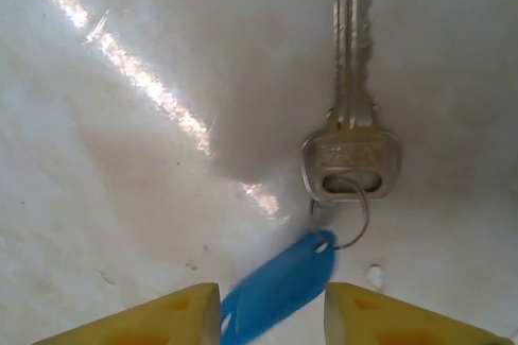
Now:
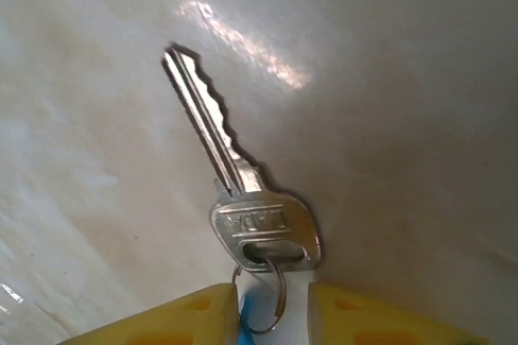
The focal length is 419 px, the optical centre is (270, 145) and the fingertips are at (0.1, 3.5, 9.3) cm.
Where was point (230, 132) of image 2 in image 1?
[364, 73]
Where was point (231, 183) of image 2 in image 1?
[345, 117]
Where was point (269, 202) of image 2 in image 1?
[371, 137]
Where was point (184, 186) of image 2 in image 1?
[283, 113]
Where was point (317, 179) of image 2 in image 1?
[418, 124]
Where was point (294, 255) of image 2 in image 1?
[370, 185]
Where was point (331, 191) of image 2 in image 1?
[427, 135]
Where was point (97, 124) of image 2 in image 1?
[204, 36]
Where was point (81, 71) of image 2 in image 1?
out of view
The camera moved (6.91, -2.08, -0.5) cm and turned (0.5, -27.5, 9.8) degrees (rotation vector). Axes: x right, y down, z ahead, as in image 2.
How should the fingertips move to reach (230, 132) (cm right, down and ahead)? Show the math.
Match in image 1: (364, 73)
Lens distortion: small
Corrected for the turn = (364, 73) rotated by (-0.5, 27.5, -9.8) degrees = (602, 19)
Parallax in x = 602 - 230 = 372 px
Pixels from centre = 602 - 270 = 332 px
Depth = (focal length * move right - pixels from centre * move ahead) / parallax = (419 * 6.91 - 332 * (-0.5)) / 372 = (2895.29 - (-166)) / 372 = 3061.29 / 372 = 8.2 cm
Right of the camera = (x - centre x) * depth / focal length = (230 - 270) * 8.2 / 419 = -0.8 cm
Down from the camera = (y - centre y) * depth / focal length = (132 - 145) * 8.2 / 419 = -0.3 cm
Offset = (right, down, depth) - fingertips = (-0.8, -0.3, 8.2) - (0.1, 3.5, 9.3) = (-0.9, -3.8, -1.1) cm
Is that point where the fingertips would close? no
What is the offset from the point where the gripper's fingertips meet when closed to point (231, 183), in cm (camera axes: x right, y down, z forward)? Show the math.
Match in image 1: (345, 117)
Lens distortion: small
Corrected for the turn = (345, 117) rotated by (-0.5, 27.5, -9.8) degrees = (584, 79)
Parallax in x = 584 - 231 = 353 px
Pixels from centre = 584 - 270 = 314 px
Depth = (focal length * move right - pixels from centre * move ahead) / parallax = (419 * 6.91 - 314 * (-0.5)) / 353 = (2895.29 - (-157)) / 353 = 3052.29 / 353 = 8.6 cm
Right of the camera = (x - centre x) * depth / focal length = (231 - 270) * 8.6 / 419 = -0.8 cm
Down from the camera = (y - centre y) * depth / focal length = (183 - 145) * 8.6 / 419 = 0.8 cm
Offset = (right, down, depth) - fingertips = (-0.8, 0.8, 8.6) - (0.1, 3.5, 9.3) = (-0.9, -2.7, -0.7) cm
Is that point where the fingertips would close? no
